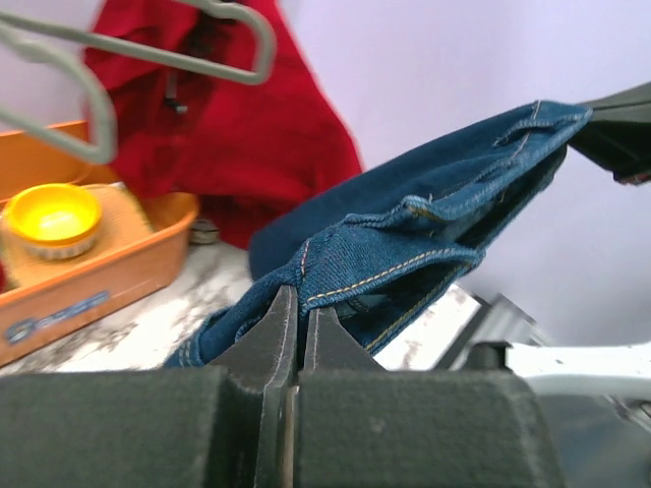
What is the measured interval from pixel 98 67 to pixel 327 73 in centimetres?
51.2

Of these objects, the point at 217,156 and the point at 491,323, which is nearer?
the point at 217,156

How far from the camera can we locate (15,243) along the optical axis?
57.7 cm

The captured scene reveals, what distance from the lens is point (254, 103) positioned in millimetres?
489

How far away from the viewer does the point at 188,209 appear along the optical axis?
596 mm

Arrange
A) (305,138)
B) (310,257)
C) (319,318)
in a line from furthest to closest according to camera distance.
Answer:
(305,138) > (310,257) > (319,318)

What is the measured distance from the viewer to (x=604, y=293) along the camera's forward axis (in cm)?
74.8

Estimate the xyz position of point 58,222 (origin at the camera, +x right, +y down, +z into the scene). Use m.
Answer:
(-0.406, -0.040, 0.593)

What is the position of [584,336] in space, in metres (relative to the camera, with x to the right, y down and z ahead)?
(0.525, 0.179, 0.808)

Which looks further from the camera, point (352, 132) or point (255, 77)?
point (352, 132)

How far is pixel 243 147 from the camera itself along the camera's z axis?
0.51 m

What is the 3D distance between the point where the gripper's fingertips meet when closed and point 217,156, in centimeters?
40.7

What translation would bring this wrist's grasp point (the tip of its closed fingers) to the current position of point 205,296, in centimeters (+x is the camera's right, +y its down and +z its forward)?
(-20.3, 6.3, 53.3)

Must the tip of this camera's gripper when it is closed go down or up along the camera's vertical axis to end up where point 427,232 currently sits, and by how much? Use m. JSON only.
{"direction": "up", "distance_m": 0.026}

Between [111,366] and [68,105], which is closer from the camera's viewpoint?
[111,366]

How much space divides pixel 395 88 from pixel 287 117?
0.43 metres

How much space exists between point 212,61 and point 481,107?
508 millimetres

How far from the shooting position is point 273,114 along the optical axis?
500 millimetres

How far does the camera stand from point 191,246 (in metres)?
0.74

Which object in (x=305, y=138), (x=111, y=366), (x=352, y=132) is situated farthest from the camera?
(x=352, y=132)

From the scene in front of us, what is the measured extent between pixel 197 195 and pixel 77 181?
264 mm

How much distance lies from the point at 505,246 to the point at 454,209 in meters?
0.74

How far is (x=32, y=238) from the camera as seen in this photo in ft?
1.76

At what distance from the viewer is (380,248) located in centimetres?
14.7

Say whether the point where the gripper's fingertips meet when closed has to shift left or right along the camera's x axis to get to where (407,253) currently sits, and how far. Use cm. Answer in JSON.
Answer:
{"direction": "right", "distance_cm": 3.6}

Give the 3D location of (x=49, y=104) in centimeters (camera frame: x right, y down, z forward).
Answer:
(-45.0, -23.4, 63.5)

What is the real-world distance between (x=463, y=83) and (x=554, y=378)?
1.773 ft
